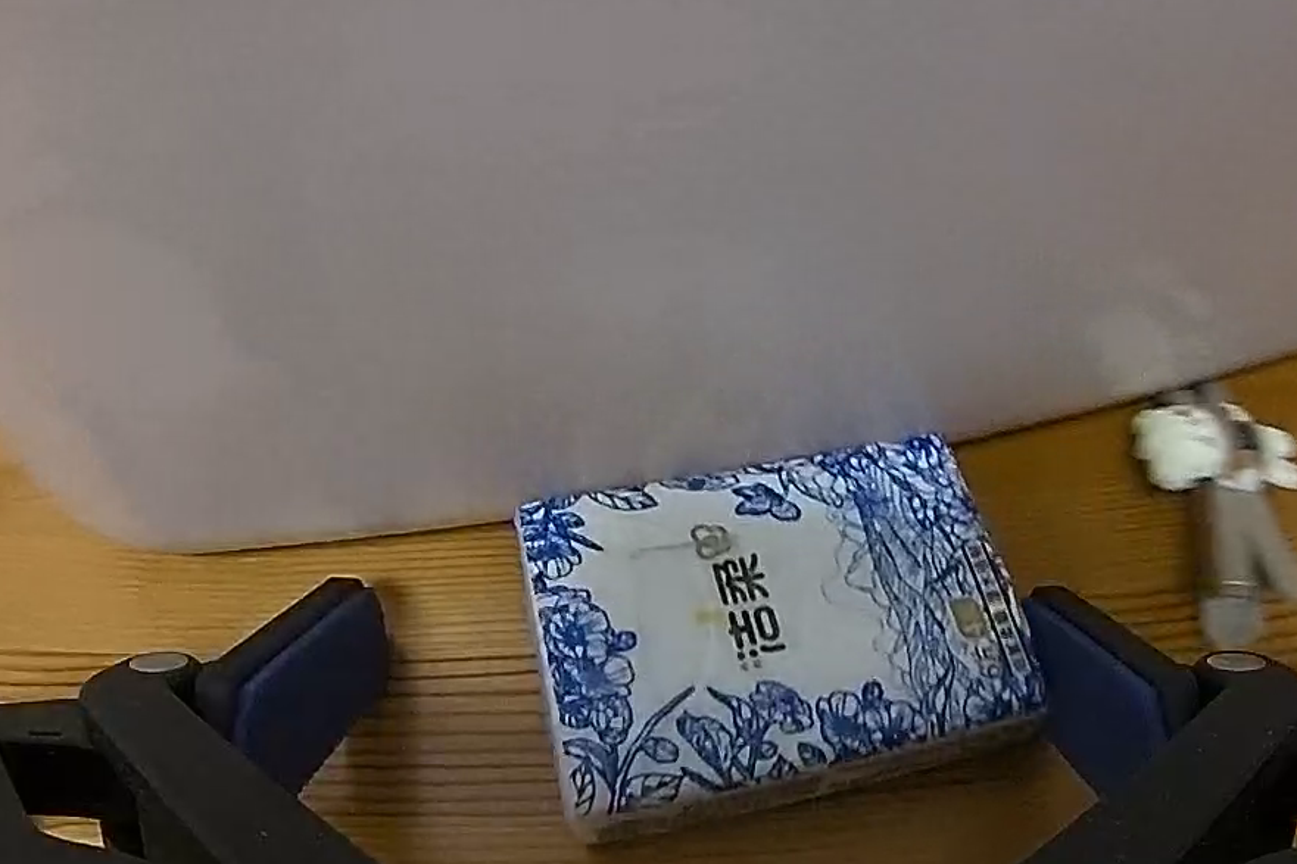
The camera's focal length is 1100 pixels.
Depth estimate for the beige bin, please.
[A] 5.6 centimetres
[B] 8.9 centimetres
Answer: [B] 8.9 centimetres
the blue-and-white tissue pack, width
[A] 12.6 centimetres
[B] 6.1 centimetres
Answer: [B] 6.1 centimetres
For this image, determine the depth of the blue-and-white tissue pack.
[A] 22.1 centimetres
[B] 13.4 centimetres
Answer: [B] 13.4 centimetres
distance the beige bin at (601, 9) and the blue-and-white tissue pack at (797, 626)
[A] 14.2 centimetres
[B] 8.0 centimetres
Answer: [B] 8.0 centimetres
